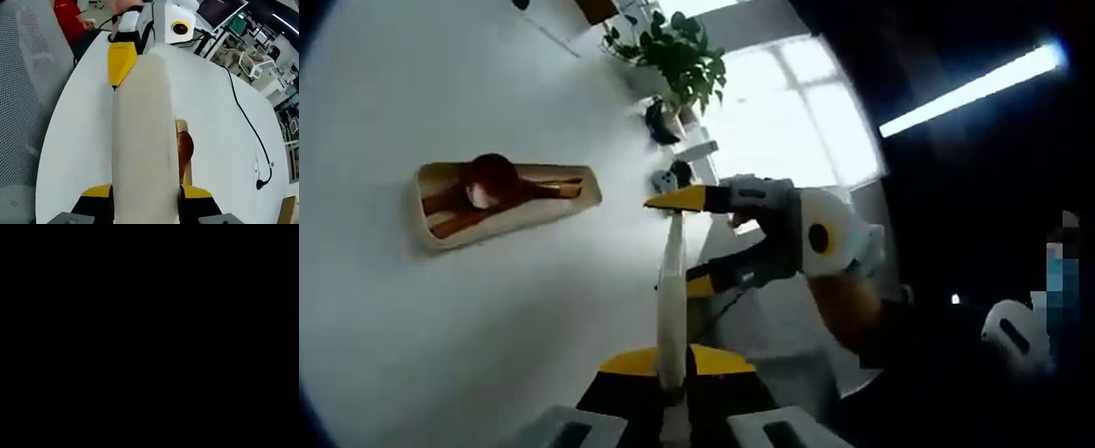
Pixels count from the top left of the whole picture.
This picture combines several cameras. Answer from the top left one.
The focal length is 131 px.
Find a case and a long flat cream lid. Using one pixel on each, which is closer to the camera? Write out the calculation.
Case: pixel (185, 151), depth ≈ 23.0 cm
Long flat cream lid: pixel (144, 169), depth ≈ 9.4 cm
Compare the depths: 9.4 < 23.0
Answer: long flat cream lid
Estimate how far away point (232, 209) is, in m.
0.229
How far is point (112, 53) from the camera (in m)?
0.119
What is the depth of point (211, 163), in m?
0.268
